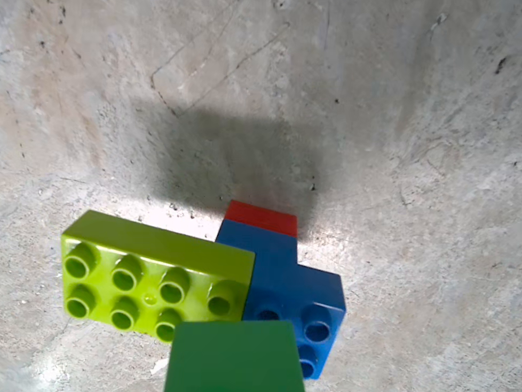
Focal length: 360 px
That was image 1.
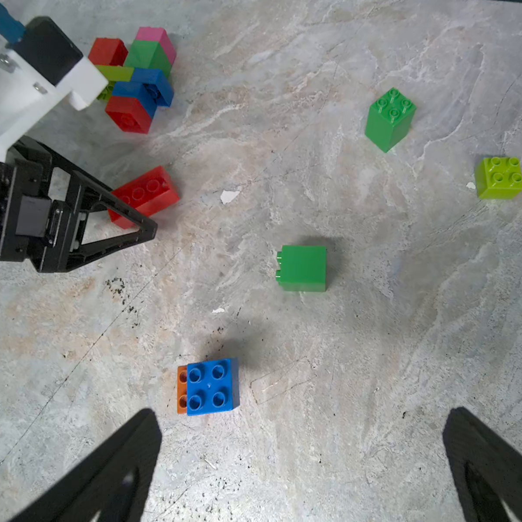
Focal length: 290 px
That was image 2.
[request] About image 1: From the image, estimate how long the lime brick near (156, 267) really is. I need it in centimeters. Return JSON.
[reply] {"answer_cm": 6.0}
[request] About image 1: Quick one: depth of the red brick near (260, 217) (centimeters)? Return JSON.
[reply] {"answer_cm": 15.9}
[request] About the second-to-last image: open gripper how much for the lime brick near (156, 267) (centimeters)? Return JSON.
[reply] {"answer_cm": 3.4}
